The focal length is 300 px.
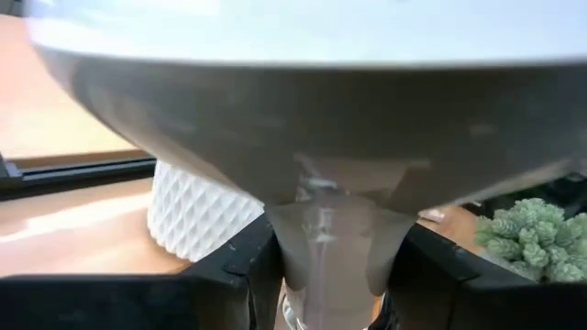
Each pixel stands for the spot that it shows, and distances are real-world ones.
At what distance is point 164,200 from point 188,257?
0.186ft

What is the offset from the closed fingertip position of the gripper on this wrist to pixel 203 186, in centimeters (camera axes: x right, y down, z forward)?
(-8.4, -0.4, 12.7)

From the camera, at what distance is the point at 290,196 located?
68 mm

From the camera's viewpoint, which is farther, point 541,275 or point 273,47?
point 541,275

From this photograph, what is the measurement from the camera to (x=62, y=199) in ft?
0.951

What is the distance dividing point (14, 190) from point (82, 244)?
0.285 feet

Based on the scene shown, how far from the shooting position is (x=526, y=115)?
0.162 ft

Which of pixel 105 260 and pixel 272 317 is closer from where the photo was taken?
pixel 272 317

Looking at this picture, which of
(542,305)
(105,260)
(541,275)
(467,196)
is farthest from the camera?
(541,275)

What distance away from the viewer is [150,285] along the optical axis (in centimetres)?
3.4

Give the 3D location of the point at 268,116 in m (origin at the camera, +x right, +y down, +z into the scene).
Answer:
(-0.005, -0.009, 0.053)

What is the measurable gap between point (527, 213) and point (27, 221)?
51.1 centimetres

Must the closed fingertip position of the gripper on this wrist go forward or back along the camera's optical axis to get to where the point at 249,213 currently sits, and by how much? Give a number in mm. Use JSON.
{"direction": "forward", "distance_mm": 150}

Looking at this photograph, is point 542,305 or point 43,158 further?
point 43,158

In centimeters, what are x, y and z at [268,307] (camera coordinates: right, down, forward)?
(-0.7, 3.5, 7.5)

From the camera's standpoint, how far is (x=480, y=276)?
0.058 metres

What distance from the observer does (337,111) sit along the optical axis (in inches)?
2.01

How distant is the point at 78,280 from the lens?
0.035m

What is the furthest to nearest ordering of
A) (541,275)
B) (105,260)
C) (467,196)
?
(541,275) > (105,260) > (467,196)

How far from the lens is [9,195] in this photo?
0.872 feet

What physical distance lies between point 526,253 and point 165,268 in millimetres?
371

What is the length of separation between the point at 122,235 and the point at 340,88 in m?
0.294

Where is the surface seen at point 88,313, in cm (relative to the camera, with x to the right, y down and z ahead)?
(-2.5, 1.8, 3.6)

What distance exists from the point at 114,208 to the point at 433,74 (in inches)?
13.14

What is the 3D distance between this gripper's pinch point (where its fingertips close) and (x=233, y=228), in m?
0.168

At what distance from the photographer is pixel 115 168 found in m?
0.335

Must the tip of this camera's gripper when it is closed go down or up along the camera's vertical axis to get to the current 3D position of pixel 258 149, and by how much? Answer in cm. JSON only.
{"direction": "up", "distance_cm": 2.3}
